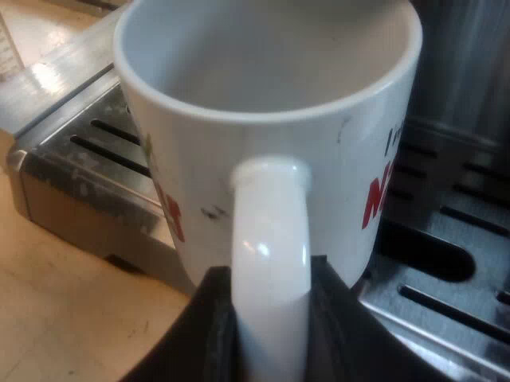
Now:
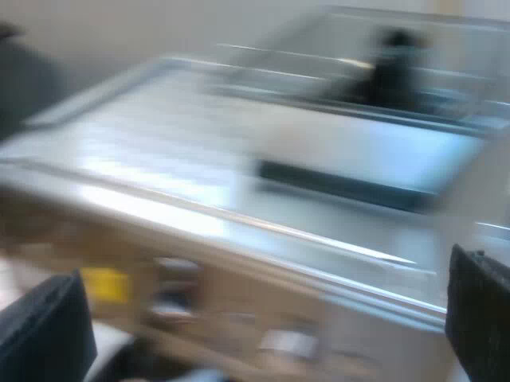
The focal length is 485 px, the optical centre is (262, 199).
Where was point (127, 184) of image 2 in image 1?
out of view
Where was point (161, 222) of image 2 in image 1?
out of view
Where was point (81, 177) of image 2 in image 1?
out of view
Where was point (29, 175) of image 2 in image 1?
out of view
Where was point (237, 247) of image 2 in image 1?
out of view
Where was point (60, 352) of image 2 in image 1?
on the gripper
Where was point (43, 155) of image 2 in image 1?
out of view
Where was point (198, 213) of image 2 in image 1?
out of view
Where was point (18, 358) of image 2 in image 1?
on the gripper
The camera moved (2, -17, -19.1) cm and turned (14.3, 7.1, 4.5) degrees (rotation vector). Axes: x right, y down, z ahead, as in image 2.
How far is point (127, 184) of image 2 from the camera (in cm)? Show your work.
Match in image 1: out of view, so can't triangulate
Estimated depth ≈ 30.5 cm
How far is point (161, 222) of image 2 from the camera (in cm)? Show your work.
Match in image 1: out of view, so can't triangulate
Estimated depth ≈ 26.8 cm
